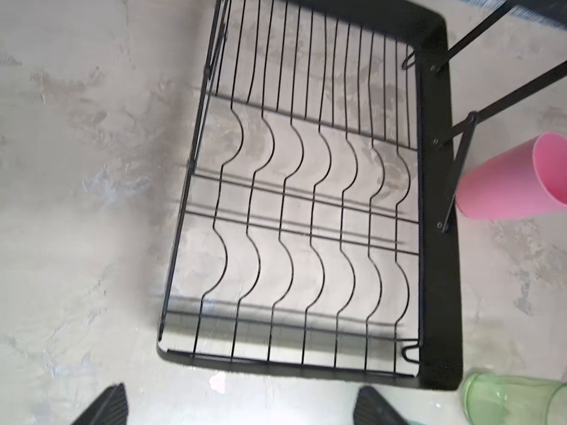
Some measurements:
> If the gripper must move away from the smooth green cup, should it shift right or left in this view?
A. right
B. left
B.
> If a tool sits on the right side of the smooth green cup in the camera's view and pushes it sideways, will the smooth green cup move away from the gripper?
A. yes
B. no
B.
